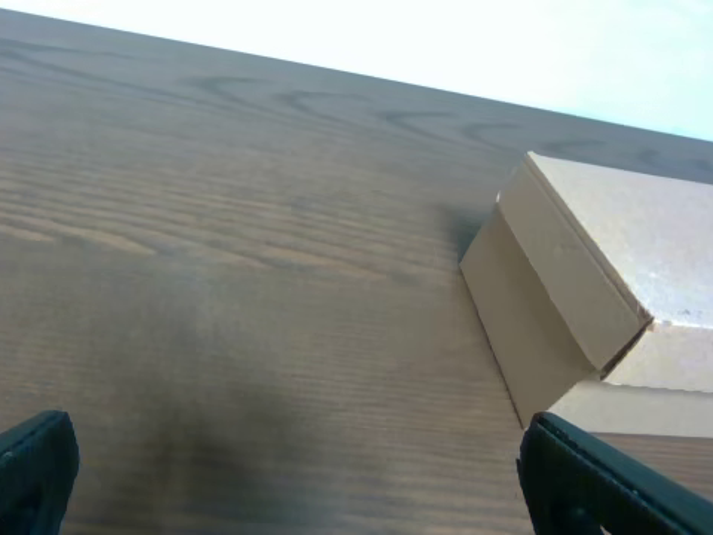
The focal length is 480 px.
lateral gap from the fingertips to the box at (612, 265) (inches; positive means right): 5.8
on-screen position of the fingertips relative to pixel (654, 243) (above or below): below
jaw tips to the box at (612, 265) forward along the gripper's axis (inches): 5.1
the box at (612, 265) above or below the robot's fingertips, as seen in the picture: above
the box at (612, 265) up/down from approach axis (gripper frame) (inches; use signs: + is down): 0.9
